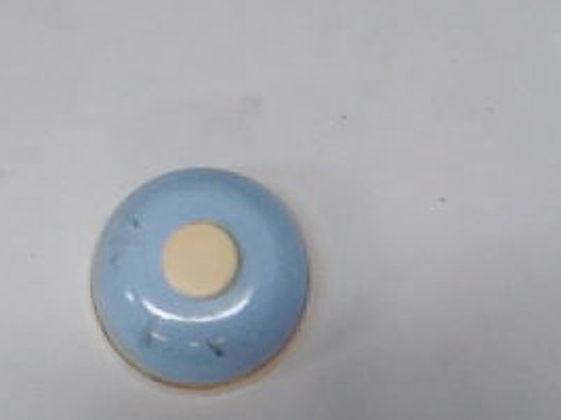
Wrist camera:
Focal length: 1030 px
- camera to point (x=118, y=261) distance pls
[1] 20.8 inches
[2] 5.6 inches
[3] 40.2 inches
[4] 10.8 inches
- [4]
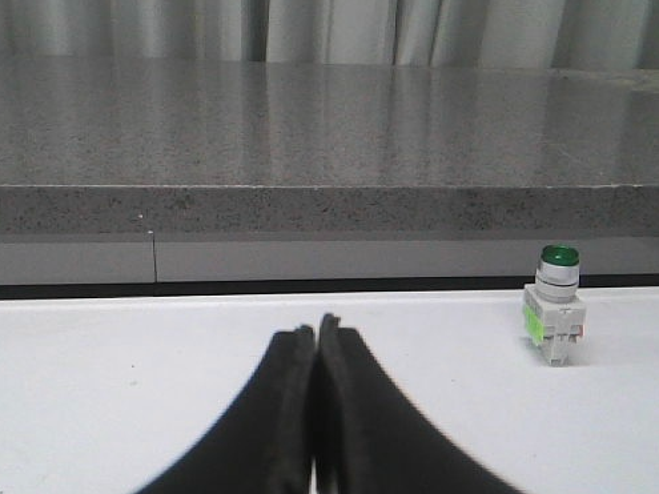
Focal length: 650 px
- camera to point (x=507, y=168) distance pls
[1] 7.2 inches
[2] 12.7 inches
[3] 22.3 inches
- [3]
